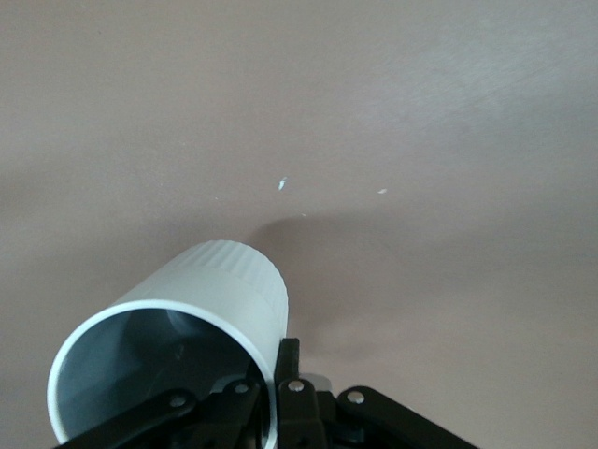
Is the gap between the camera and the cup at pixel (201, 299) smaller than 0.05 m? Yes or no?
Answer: No
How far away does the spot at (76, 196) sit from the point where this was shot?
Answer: 0.271 m
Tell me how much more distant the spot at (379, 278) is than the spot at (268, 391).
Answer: 0.135 m
